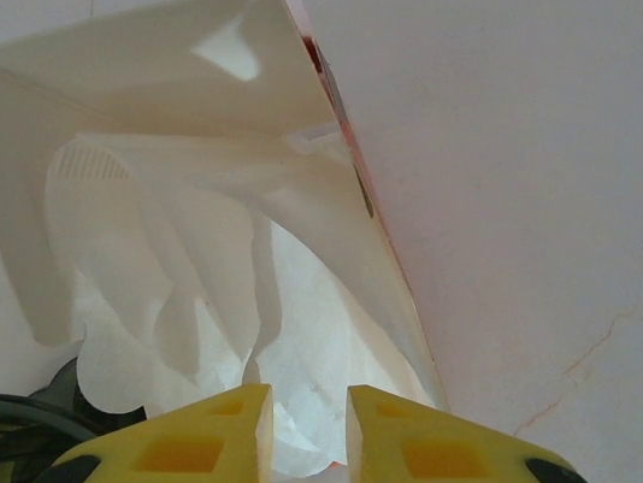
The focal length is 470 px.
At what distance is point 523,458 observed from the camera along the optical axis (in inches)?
2.55

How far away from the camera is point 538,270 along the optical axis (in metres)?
0.194

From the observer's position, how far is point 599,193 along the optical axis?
0.635ft

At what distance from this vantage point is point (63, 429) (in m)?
0.115

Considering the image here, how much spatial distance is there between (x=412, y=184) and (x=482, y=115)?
0.040 m

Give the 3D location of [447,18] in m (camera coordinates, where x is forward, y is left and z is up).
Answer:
(0.194, -0.052, 0.091)

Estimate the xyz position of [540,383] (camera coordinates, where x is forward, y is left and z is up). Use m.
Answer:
(0.194, -0.088, -0.057)

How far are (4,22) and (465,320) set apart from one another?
0.233m

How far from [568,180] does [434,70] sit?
0.070 m

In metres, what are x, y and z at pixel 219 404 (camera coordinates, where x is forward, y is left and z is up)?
(0.080, 0.017, -0.028)

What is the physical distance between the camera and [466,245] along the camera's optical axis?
19.4cm

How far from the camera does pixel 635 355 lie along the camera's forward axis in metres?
0.193

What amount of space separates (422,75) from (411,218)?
5.9 centimetres

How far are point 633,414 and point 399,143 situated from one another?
5.67 inches

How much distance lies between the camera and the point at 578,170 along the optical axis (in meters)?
0.194

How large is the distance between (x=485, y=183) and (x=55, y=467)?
0.176m

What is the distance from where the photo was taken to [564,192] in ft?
0.635

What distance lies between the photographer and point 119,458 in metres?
0.062
